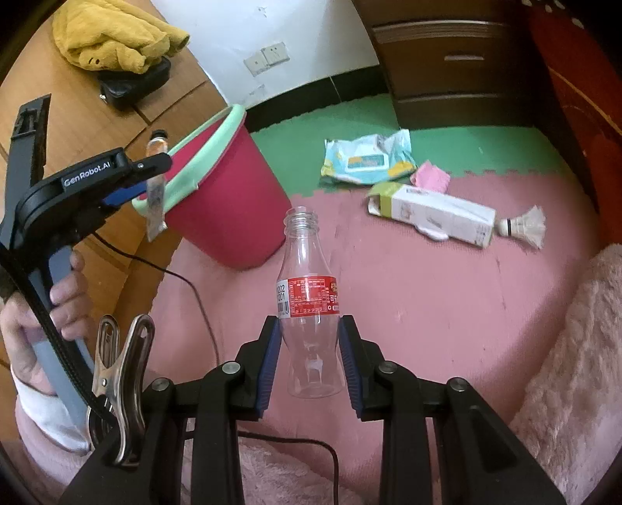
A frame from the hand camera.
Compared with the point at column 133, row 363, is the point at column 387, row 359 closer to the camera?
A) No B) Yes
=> A
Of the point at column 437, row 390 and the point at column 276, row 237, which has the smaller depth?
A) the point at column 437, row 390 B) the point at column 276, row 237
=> A
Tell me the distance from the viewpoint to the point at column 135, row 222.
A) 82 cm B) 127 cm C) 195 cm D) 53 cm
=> D
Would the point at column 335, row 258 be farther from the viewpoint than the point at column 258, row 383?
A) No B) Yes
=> B
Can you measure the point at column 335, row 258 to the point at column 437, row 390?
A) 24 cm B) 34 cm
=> B
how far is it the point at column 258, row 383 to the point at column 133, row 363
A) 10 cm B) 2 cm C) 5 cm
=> C
